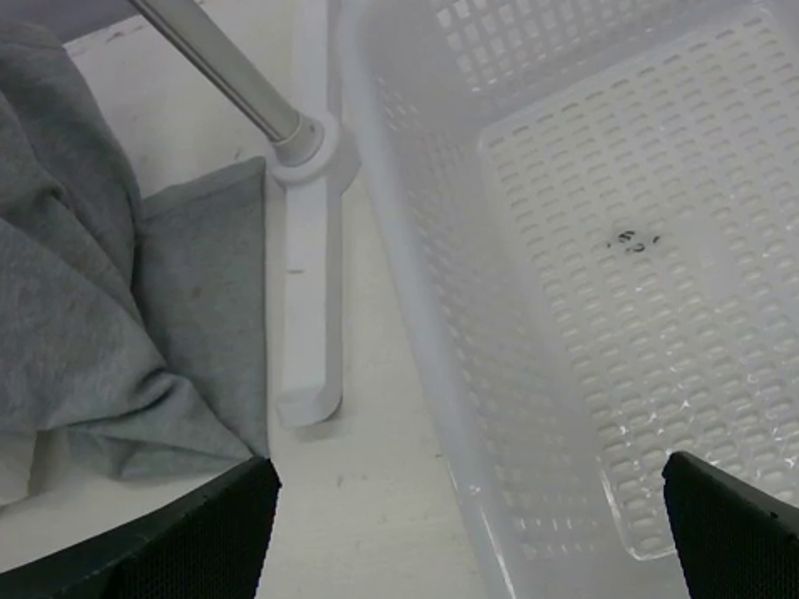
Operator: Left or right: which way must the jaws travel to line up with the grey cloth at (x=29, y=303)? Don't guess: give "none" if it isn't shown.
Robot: Left.
